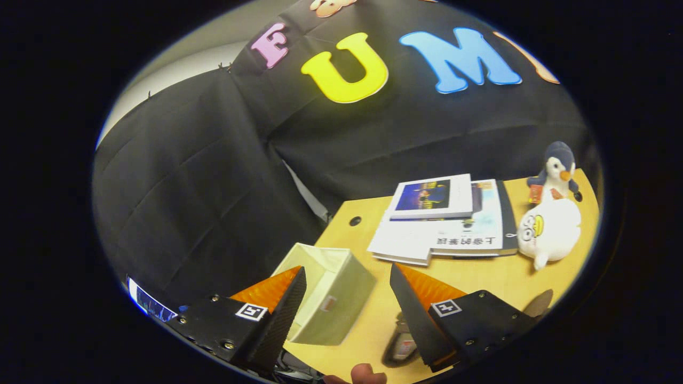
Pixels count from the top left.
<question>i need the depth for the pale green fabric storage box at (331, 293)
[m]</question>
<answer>0.278</answer>
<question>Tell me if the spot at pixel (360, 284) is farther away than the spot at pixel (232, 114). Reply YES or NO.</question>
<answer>NO</answer>
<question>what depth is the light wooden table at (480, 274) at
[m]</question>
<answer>0.272</answer>
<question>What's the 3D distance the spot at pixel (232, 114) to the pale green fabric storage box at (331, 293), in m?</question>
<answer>1.208</answer>
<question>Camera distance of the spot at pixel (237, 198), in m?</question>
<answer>0.854</answer>
